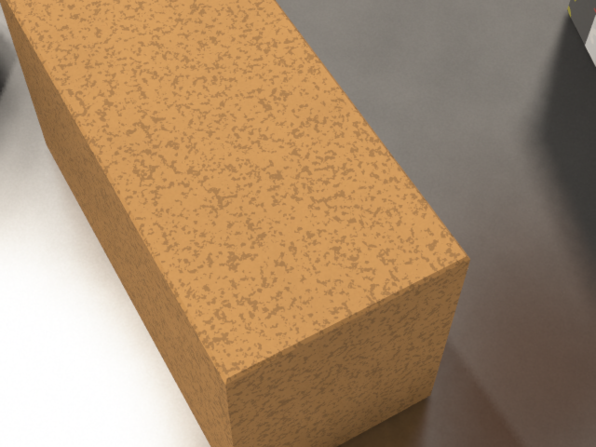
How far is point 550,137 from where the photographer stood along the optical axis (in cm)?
37.0

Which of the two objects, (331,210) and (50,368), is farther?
(50,368)

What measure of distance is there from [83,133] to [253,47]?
5.1 cm

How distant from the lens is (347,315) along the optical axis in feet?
0.786

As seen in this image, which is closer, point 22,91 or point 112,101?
point 112,101

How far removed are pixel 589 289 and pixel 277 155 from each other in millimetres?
130

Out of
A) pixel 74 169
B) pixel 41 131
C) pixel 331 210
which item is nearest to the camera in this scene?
pixel 331 210

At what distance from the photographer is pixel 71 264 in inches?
13.45

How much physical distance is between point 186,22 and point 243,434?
0.364ft

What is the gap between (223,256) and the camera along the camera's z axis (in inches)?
9.74

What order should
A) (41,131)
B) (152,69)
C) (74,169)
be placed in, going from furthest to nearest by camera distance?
(41,131), (74,169), (152,69)

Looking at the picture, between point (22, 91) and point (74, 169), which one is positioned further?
point (22, 91)

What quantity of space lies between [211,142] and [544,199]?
140 millimetres

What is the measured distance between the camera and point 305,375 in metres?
0.252

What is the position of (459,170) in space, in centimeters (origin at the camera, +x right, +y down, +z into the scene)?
(5.6, -1.8, 36.2)

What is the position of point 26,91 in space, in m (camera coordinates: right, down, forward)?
(-0.098, -0.047, 0.379)

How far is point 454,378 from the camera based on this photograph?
32.1cm

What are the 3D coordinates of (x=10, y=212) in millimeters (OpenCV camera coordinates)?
(-96, -4, 352)

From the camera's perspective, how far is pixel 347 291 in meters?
0.243

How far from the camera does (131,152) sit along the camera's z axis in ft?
0.864

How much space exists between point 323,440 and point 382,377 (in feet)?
0.099

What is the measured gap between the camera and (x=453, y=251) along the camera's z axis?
0.249m

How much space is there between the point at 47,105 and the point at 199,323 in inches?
4.12
